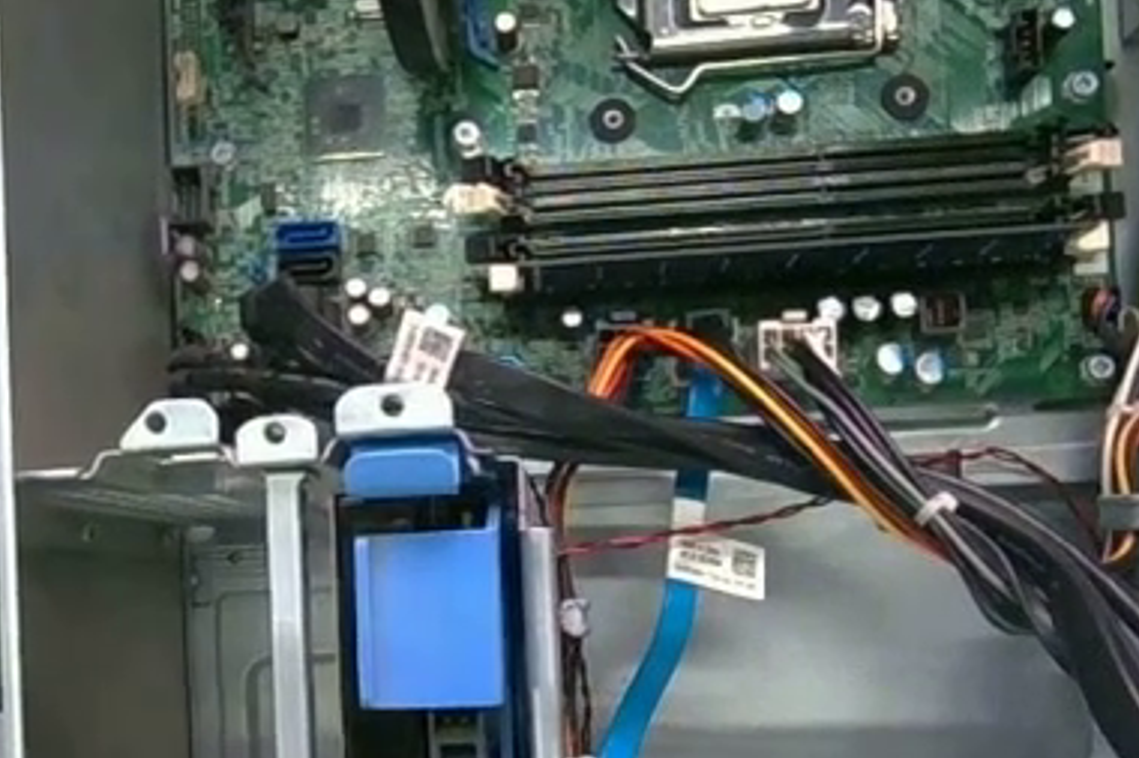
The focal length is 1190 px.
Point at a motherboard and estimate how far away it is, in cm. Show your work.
Position in the image: (553, 85)
Edges: (172, 113), (1110, 113)
Size in pixels = 1110 - 172 = 938 px
Actual size ≈ 24.8 cm
Distance from the camera = focal length · actual size / size in pixels = 1190 · 24.8 / 938 = 31.5 cm
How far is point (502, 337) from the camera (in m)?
0.32
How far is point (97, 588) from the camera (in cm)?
26.9
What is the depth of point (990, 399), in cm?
30.7
